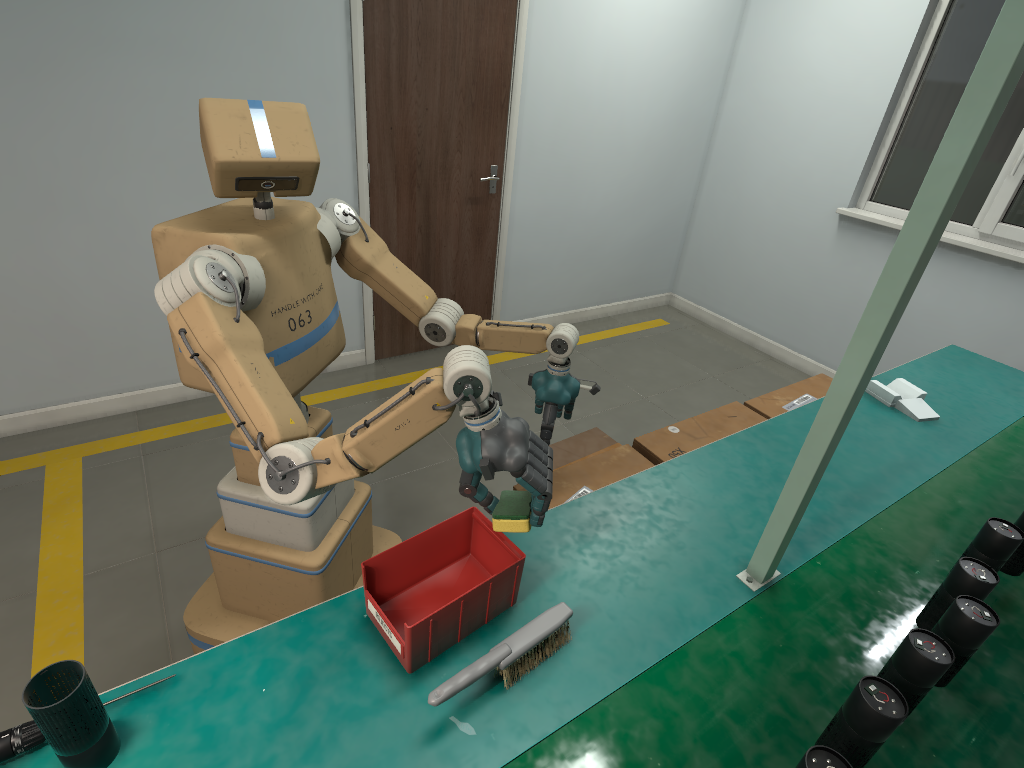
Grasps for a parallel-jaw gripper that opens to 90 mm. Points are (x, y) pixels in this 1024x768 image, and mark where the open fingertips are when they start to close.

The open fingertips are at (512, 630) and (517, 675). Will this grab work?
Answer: Yes

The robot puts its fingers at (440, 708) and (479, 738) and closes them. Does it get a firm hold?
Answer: No

